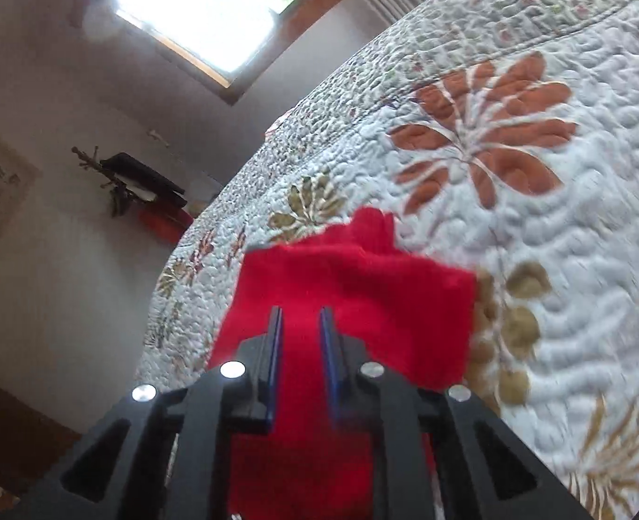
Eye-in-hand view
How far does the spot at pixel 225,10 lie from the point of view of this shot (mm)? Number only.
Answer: 1391
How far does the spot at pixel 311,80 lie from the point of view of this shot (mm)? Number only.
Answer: 1783
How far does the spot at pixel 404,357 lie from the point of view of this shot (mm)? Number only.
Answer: 149
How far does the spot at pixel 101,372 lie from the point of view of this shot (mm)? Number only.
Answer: 1741
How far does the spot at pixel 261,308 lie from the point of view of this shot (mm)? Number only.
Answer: 247
